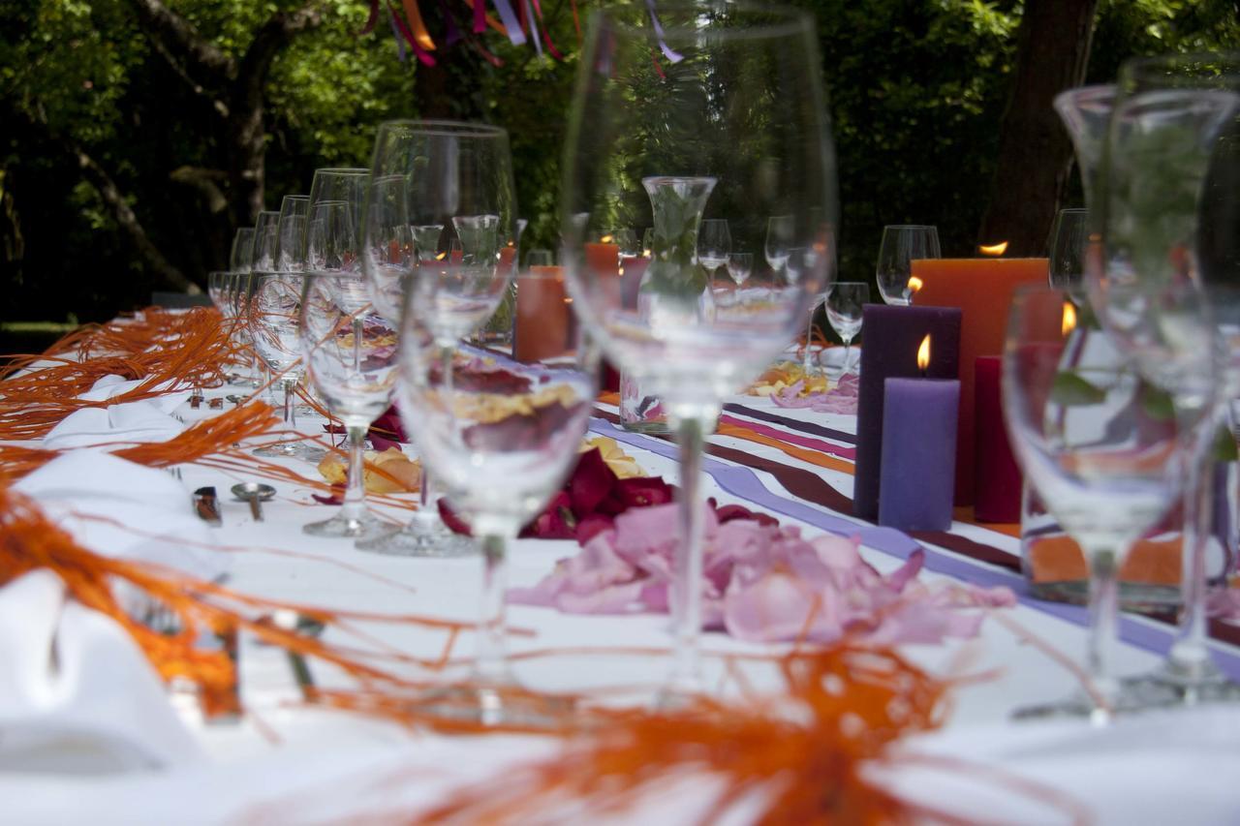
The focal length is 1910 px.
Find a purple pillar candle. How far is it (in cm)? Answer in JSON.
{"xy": [895, 363], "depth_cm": 103.1}
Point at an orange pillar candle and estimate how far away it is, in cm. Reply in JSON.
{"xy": [975, 327], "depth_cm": 110.7}
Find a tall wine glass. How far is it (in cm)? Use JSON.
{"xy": [494, 472], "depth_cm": 67.9}
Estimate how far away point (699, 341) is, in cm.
66.3
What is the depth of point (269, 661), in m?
0.702
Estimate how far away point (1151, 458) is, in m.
0.677
